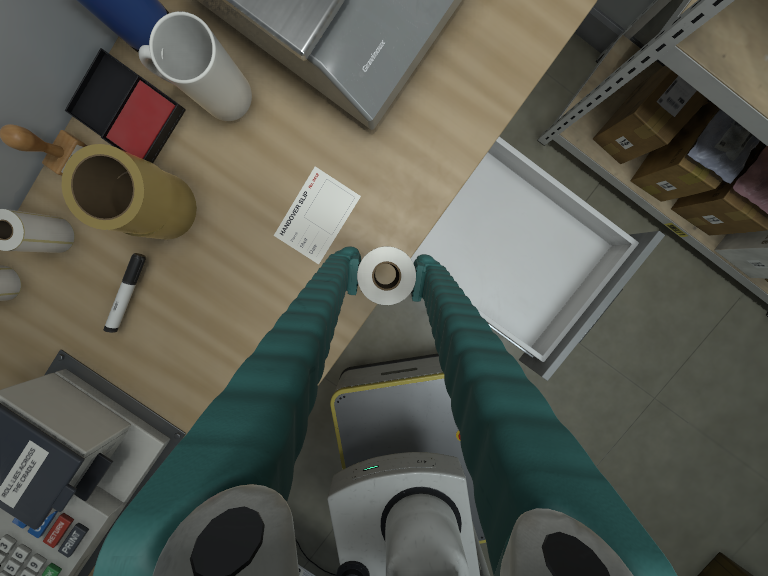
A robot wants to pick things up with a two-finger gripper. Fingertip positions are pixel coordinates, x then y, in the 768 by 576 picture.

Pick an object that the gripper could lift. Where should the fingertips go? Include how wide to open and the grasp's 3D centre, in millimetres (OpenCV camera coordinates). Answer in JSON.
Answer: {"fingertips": [[176, 91], [223, 39]], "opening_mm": 90, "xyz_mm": [-239, -288, 352]}

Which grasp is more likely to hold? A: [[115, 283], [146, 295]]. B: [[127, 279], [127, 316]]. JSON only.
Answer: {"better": "A", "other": "too_narrow"}

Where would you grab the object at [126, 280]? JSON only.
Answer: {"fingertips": [[114, 284], [145, 298]]}

